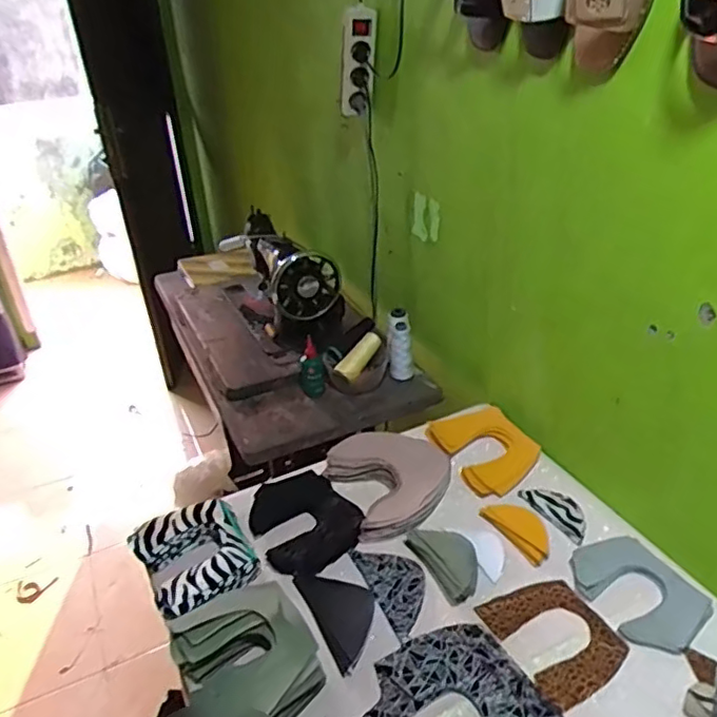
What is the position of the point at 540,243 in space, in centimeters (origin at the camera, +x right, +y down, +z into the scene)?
(25.8, -16.4, 88.0)

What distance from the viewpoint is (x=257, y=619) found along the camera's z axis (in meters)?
0.725

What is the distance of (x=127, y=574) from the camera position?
1.783 m

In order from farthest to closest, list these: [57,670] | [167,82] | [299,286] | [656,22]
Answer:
1. [167,82]
2. [57,670]
3. [299,286]
4. [656,22]

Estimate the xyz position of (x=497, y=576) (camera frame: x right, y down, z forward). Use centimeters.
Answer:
(17.6, 27.7, 78.9)

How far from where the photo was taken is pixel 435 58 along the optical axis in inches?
37.99

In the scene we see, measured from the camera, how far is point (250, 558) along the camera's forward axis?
811 millimetres

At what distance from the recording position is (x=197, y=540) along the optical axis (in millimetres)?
855

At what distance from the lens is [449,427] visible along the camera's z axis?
1.030 meters

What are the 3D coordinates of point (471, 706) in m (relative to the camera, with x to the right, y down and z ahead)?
(0.118, 0.364, 0.648)

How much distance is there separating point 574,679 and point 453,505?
0.277m

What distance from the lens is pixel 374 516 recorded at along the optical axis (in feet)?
2.866

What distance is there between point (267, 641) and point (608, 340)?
1.837 ft

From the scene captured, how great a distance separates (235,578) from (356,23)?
91.3cm

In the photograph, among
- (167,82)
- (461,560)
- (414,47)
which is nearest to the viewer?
(461,560)

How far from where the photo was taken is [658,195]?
68.6 cm

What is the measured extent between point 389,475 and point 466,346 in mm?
298

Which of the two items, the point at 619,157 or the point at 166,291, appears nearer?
the point at 619,157

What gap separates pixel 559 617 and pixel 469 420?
1.198 ft

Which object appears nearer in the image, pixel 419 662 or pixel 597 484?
pixel 419 662

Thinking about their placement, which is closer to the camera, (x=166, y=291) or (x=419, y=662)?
(x=419, y=662)

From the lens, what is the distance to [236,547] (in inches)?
32.08

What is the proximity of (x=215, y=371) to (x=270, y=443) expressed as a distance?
220mm
